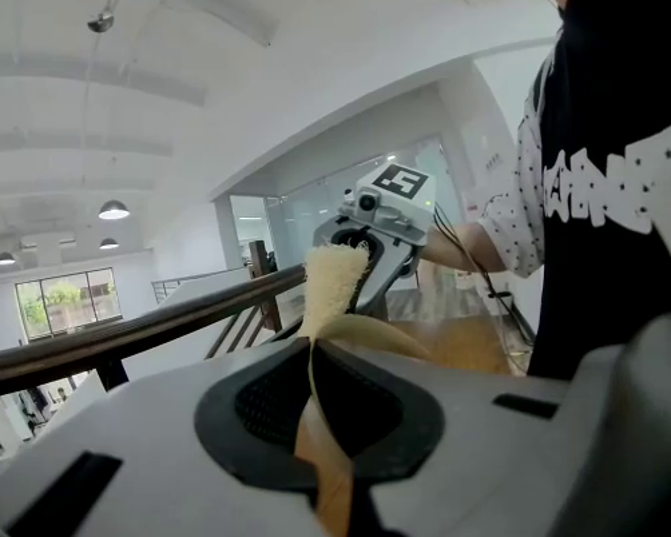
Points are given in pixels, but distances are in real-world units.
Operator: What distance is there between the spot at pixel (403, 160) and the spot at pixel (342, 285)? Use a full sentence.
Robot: A string stretched from the spot at pixel (403, 160) to the spot at pixel (342, 285) would measure 3.79 m.
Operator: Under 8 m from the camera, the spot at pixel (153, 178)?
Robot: yes
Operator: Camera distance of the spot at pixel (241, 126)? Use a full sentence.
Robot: In camera coordinates, the spot at pixel (241, 126) has a depth of 1.98 m.
